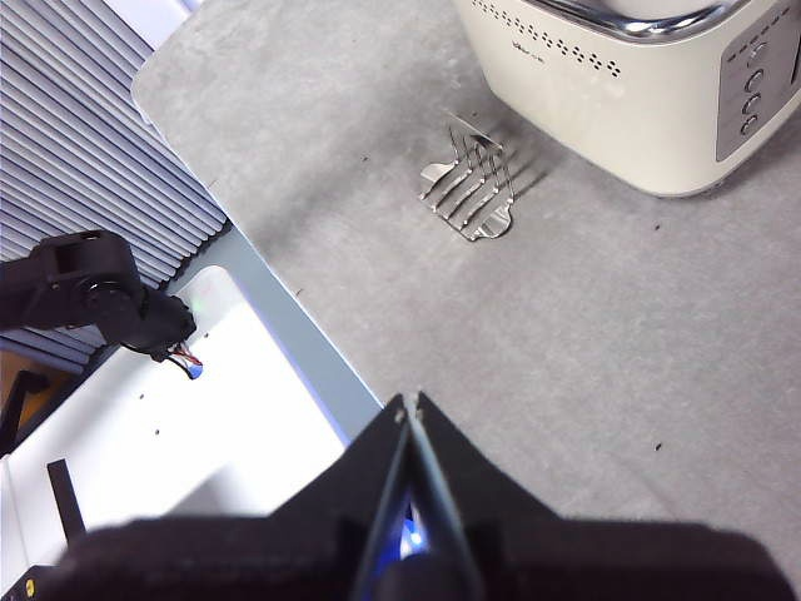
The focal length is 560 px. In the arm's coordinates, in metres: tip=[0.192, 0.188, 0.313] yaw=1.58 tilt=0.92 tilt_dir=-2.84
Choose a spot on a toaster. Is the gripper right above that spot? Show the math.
Toaster: at (666, 93)
Going straight down, the gripper lands at: (571, 548)
Gap right in the picture ≈ 0.098 m
Gap up in the picture ≈ 0.226 m
Picture right, in the arm's axes = (cos(yaw), sin(yaw)) = (cos(1.58), sin(1.58)) = (-0.009, 1.000)
Picture up, in the arm's axes = (-sin(yaw), cos(yaw)) = (-1.000, -0.009)
Move = gap right * picture right + gap up * picture up = 0.098 * (-0.009, 1.000) + 0.226 * (-1.000, -0.009) = (-0.227, 0.096) m
Target = tip + move = (0.192, 0.188) + (-0.227, 0.096) = (-0.035, 0.284) m
Length of the move = sqrt((-0.227)^2 + 0.096^2) = 0.246 m
Lined up (within 0.02 m)? 0.246 >= 0.02, so no
